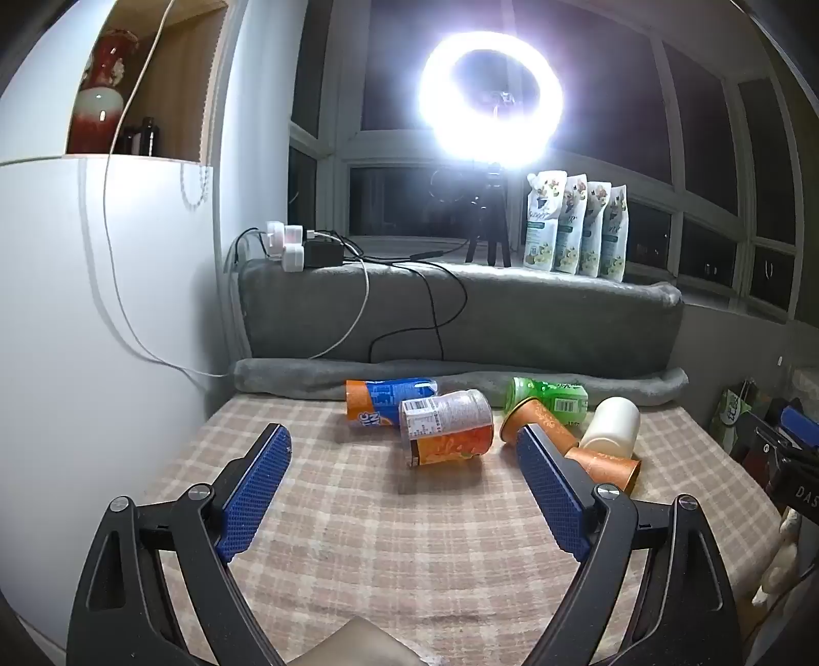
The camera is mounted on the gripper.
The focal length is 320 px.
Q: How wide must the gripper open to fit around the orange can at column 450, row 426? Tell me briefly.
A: Around 10.0 centimeters, I'd say.
